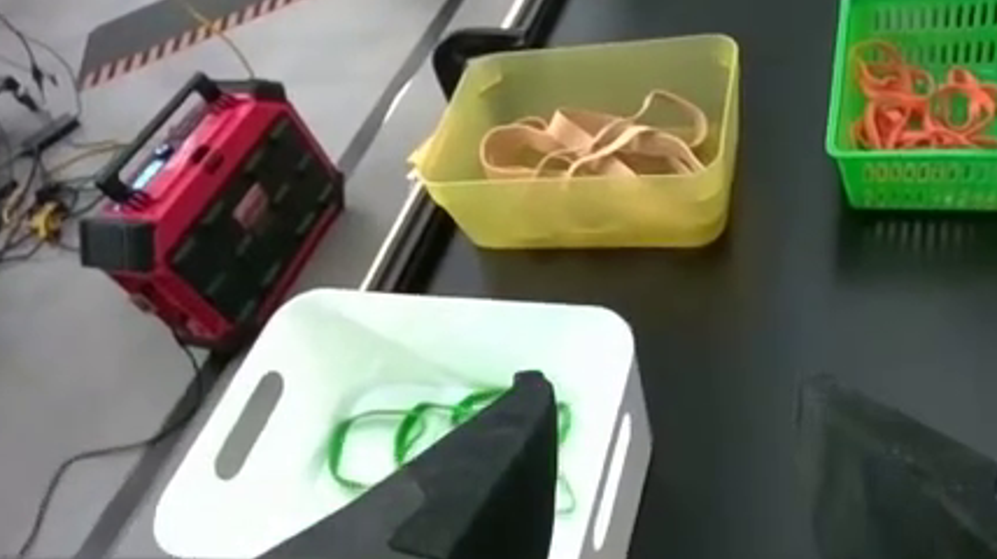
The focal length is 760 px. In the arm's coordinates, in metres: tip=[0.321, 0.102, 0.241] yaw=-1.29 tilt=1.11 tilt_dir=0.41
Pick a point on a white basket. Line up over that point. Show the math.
White basket: at (327, 476)
Where the gripper would land: below the image
Error right in the image ≈ -0.225 m
Error up in the image ≈ 0.133 m
Image right, in the arm's axes = (cos(yaw), sin(yaw)) = (cos(-1.29), sin(-1.29)) = (0.277, -0.961)
Image up, in the arm's axes = (-sin(yaw), cos(yaw)) = (0.961, 0.277)
Move = error right × image right + error up × image up = -0.225 × (0.277, -0.961) + 0.133 × (0.961, 0.277) = (0.065, 0.253) m
New position = tip + move = (0.321, 0.102) + (0.065, 0.253) = (0.386, 0.355) m
Distance to move = √(0.065² + 0.253²) = 0.261 m
Lined up before moving (within 0.02 m)? 0.261 ≥ 0.02, so no
